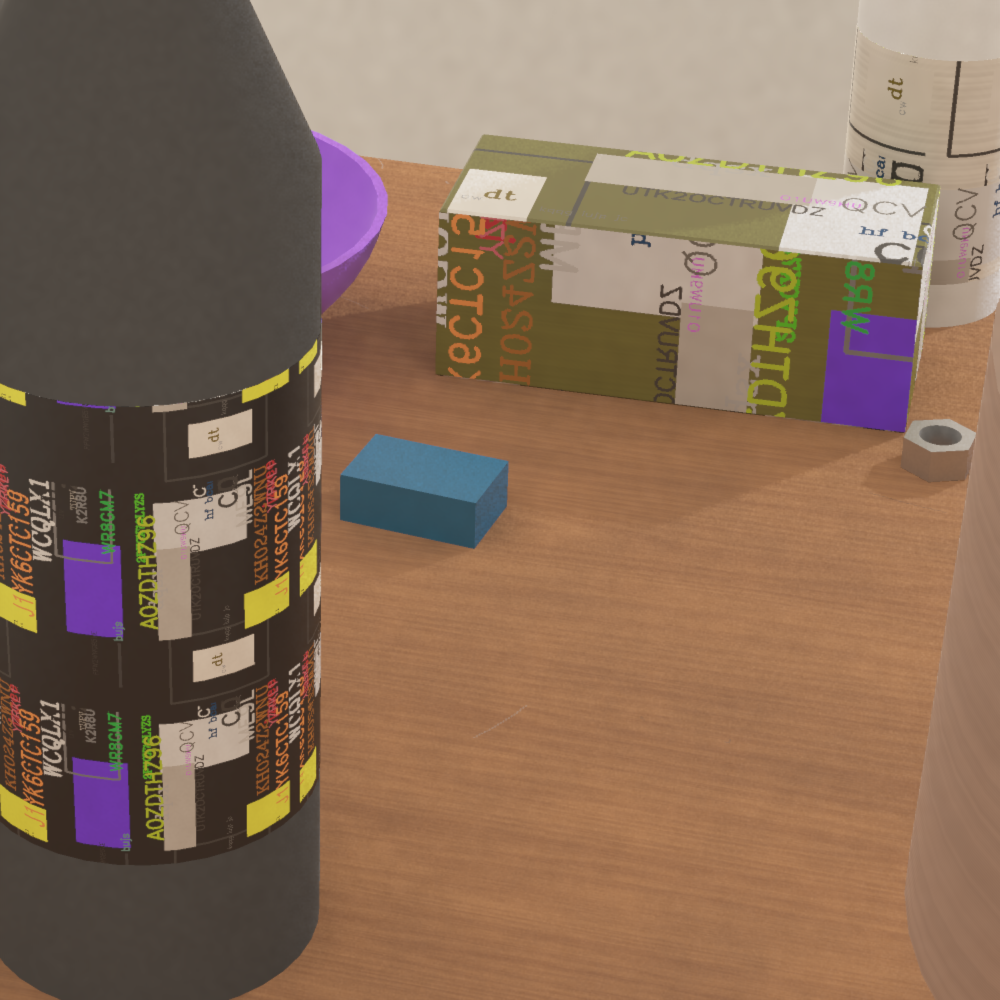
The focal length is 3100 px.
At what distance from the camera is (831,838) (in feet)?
2.437

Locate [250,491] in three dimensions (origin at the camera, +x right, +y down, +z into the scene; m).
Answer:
(-0.050, -0.002, 0.624)

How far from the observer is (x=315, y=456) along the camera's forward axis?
64.4 cm

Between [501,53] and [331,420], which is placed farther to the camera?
[501,53]

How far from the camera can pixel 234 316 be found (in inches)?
23.71

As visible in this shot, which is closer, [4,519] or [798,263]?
[4,519]

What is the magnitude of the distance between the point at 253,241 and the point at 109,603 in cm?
8.2

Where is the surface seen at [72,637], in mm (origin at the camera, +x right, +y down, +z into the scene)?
(-87, 28, 631)

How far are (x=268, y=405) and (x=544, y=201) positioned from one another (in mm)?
322

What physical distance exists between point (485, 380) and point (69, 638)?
32.9 centimetres

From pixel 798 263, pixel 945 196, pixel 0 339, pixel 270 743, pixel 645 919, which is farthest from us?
pixel 945 196

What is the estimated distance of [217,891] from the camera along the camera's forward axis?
0.667 m

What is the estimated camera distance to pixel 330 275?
91.2 cm

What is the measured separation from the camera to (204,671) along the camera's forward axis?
0.638 metres

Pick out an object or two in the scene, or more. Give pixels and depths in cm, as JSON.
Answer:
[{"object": "nut", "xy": [938, 450], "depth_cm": 89.4}]

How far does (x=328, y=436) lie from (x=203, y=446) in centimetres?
29.9

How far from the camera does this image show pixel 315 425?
2.101 ft

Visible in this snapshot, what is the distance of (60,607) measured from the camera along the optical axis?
0.629 m
